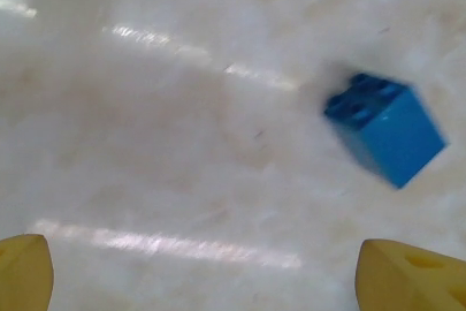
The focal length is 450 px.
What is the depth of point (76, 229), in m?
0.199
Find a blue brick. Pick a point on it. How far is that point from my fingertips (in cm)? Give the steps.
Where the fingertips would meet: pixel (204, 260), depth ≈ 9.4 cm
Blue brick: pixel (377, 116), depth ≈ 19.2 cm
Forward = object depth - fingertip depth = 19.2 - 9.4 = 9.8 cm
Right of the fingertips ≈ 7.5 cm
Down from the fingertips ≈ -2.5 cm
Straight-line distance = √(forward² + right² + down²) = √(9.8² + 7.5² + (-2.5)²) = 12.6 cm
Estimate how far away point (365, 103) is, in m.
0.199
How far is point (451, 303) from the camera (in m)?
0.065
